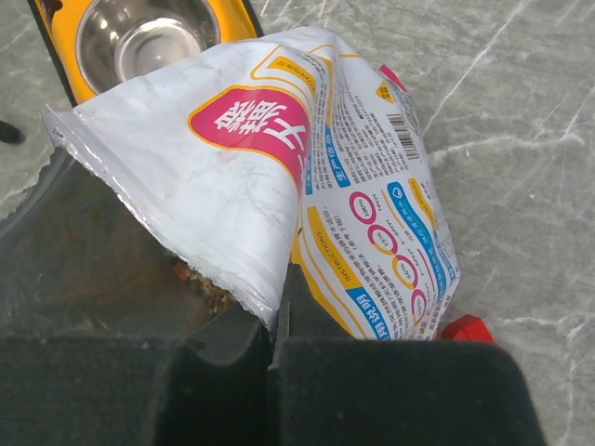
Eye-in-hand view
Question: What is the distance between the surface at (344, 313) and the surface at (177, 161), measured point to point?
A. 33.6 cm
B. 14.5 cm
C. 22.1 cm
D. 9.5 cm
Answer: D.

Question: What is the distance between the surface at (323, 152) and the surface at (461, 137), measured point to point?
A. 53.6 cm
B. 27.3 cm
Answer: B.

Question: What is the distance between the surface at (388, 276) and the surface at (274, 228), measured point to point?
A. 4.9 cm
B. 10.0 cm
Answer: B.

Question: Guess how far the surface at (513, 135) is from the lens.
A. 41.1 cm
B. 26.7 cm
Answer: A.

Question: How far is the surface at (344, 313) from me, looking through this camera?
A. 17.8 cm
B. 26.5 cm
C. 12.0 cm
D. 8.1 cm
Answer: A.

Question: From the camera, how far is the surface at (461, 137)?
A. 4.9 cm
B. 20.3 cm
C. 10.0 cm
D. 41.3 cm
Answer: D.

